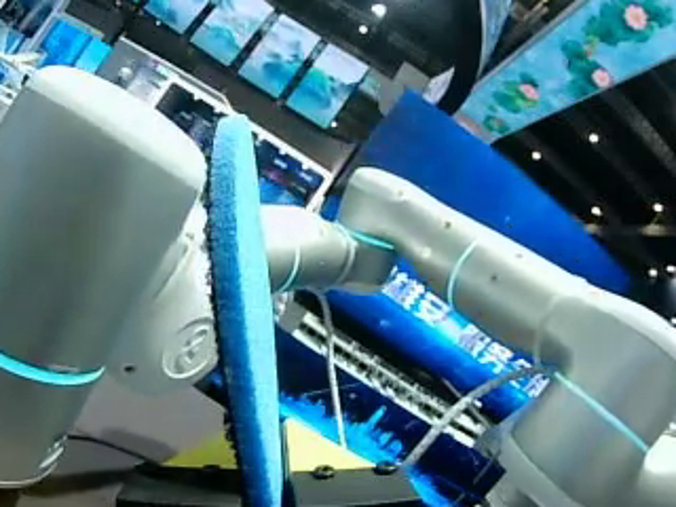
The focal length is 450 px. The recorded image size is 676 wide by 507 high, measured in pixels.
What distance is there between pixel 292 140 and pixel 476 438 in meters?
5.14

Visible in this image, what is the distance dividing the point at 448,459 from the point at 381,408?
0.54 meters

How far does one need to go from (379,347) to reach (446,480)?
90.3 centimetres

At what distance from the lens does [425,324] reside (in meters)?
2.38

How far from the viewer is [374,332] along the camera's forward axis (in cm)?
239.9

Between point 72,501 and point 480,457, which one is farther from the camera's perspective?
point 480,457

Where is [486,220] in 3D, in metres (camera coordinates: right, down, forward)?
(0.780, -0.171, 2.247)

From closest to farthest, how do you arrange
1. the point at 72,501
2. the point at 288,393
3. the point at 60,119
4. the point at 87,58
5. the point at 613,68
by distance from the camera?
the point at 60,119 → the point at 72,501 → the point at 288,393 → the point at 613,68 → the point at 87,58

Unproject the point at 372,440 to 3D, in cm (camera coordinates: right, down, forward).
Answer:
(20.2, 99.3, 224.4)

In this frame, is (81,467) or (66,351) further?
(81,467)

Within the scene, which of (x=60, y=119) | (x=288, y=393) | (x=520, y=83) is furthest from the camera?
(x=520, y=83)

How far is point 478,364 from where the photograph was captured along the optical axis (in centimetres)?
237.1

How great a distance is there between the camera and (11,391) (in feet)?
0.44

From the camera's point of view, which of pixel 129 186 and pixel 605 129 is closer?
pixel 129 186

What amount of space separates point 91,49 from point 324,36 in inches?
142.69

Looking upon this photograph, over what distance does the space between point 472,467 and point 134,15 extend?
23.853 ft

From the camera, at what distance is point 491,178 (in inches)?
87.58

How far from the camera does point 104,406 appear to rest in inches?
25.61

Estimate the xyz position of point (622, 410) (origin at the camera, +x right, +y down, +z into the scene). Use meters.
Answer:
(0.224, 0.119, 0.281)

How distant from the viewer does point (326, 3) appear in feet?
19.68

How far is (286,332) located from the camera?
2.31 meters

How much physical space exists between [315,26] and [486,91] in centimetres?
276.1

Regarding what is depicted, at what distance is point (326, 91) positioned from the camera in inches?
251.84
